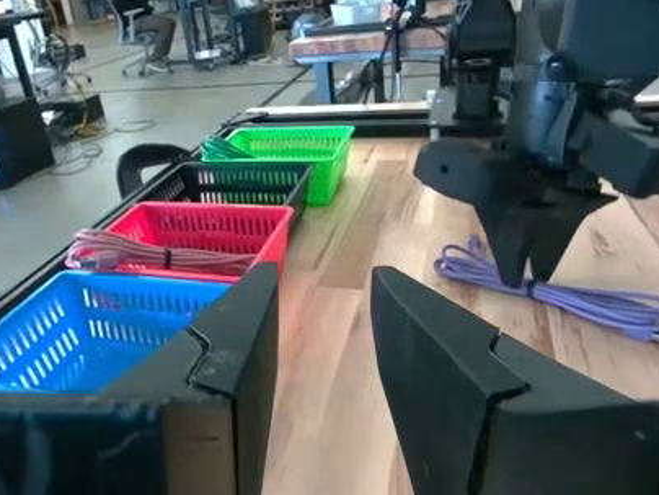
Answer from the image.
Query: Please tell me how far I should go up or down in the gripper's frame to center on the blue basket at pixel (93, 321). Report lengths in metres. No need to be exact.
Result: Nudge it 0.16 meters down.
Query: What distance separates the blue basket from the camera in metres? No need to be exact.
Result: About 0.40 meters.
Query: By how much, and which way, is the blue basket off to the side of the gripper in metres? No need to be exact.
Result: For the blue basket: 0.15 meters left.
